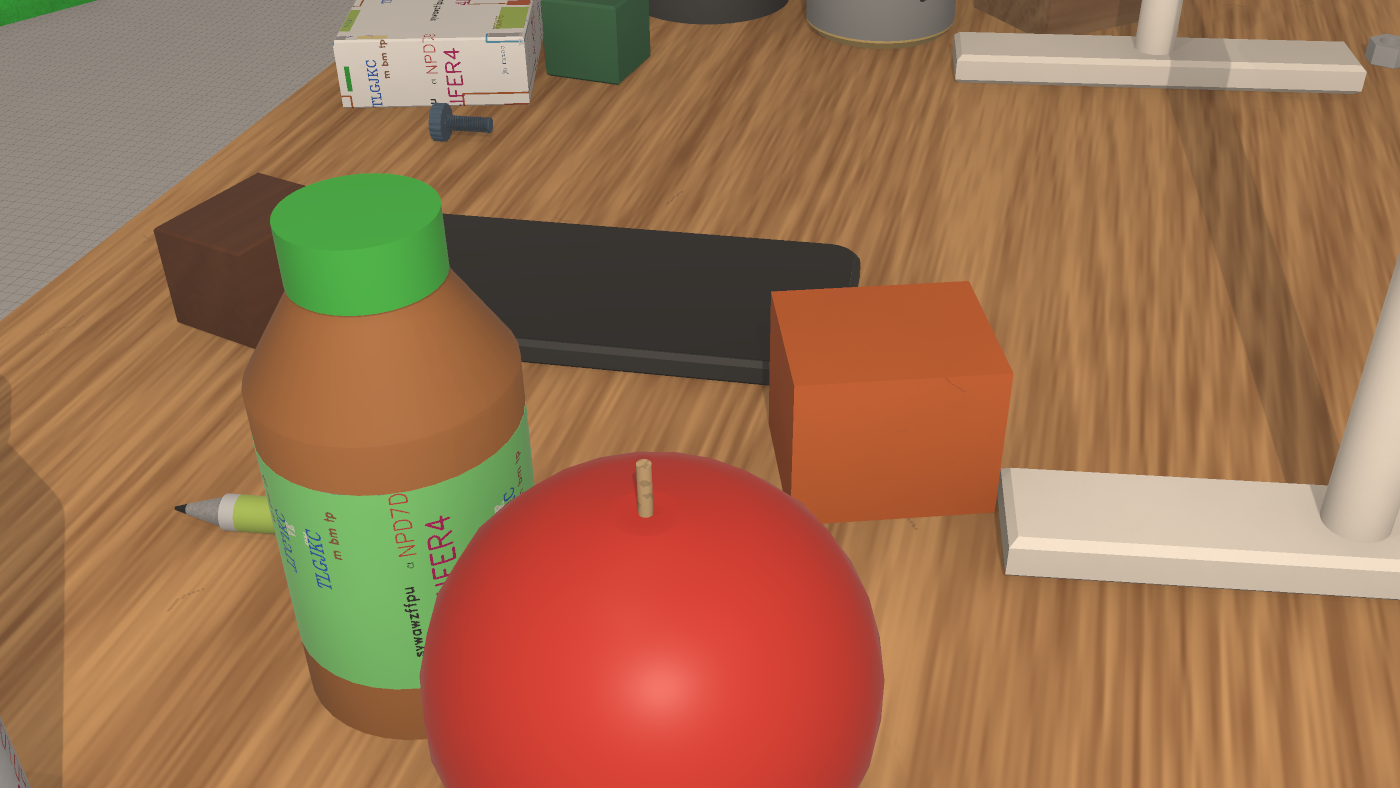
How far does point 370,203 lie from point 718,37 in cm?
39.6

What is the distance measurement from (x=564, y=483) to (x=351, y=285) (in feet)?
0.164

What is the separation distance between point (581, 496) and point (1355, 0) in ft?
1.846

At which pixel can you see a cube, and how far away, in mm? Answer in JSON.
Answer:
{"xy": [595, 38], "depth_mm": 569}

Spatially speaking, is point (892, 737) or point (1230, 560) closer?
point (892, 737)

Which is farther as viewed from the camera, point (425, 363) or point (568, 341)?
point (568, 341)

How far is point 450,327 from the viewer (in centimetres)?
25.4

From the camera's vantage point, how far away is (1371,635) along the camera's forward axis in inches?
12.24

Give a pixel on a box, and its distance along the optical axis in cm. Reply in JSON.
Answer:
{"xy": [438, 52], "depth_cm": 54.9}

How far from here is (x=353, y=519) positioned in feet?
0.841

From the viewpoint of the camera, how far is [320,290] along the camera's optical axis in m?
0.243

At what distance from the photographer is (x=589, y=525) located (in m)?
0.229

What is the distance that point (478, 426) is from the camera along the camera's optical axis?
0.256 meters

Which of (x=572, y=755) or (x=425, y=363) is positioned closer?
(x=572, y=755)

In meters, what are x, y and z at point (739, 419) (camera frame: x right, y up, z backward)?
(0.011, -0.007, -0.382)

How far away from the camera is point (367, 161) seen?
0.521 meters

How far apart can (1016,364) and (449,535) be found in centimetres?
19.9

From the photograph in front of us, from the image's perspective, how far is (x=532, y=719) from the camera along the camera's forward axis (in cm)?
21.5

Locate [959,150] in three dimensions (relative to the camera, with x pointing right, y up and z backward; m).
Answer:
(0.097, 0.091, -0.522)
